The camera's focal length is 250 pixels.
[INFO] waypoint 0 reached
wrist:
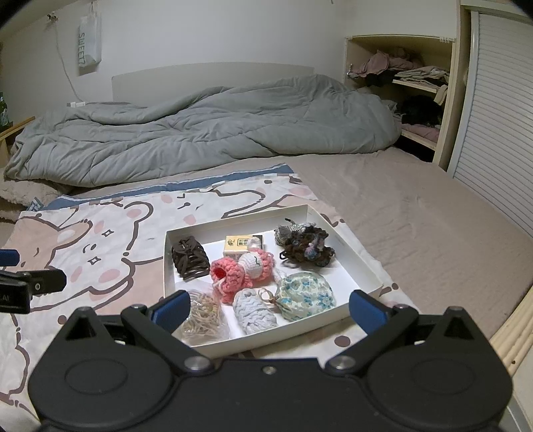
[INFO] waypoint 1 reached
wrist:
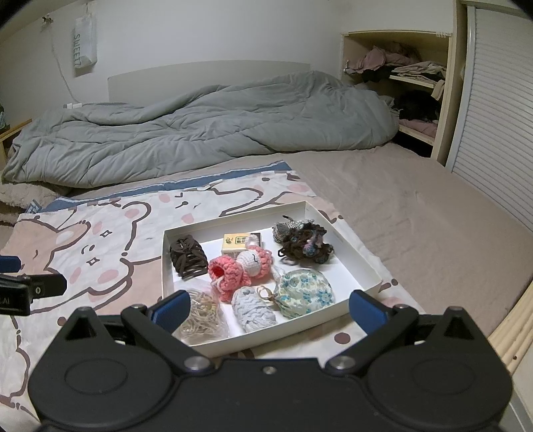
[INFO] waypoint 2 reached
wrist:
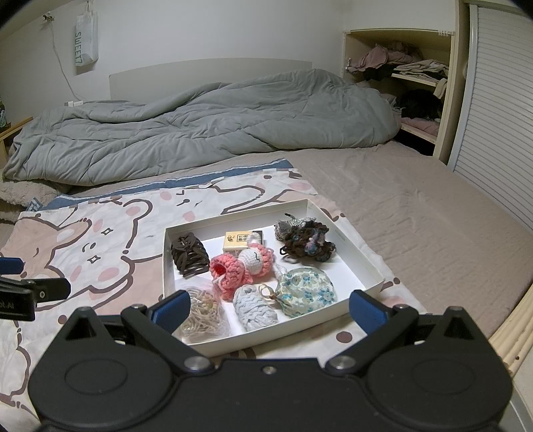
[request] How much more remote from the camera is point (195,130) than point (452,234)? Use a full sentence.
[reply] Subtracting the depth of point (452,234) from that of point (195,130) gives 331 millimetres.
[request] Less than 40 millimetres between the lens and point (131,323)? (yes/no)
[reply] No
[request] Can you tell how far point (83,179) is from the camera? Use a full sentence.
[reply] From the look of it, point (83,179) is 700 millimetres from the camera.
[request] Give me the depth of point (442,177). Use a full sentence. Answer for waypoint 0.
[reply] The range from the camera to point (442,177) is 827 millimetres.
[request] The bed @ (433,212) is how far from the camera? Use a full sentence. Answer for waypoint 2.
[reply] In camera coordinates, the bed @ (433,212) has a depth of 614 millimetres.
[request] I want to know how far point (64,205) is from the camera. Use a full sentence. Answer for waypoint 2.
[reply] The distance between the lens and point (64,205) is 585 millimetres.
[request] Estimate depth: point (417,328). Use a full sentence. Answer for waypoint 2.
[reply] In camera coordinates, point (417,328) has a depth of 75 millimetres.
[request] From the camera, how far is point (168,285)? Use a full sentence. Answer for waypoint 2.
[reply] From the lens, point (168,285) is about 373 millimetres away.
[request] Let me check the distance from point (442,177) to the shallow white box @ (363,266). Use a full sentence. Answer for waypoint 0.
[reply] distance from point (442,177) to the shallow white box @ (363,266) is roughly 747 millimetres
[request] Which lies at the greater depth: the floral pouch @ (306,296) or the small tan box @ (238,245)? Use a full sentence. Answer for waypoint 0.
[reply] Of the floral pouch @ (306,296) and the small tan box @ (238,245), the more remote from the camera is the small tan box.
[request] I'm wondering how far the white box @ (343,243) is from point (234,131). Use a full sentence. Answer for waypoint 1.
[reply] The real-world distance between point (234,131) and the white box @ (343,243) is approximately 663 millimetres.
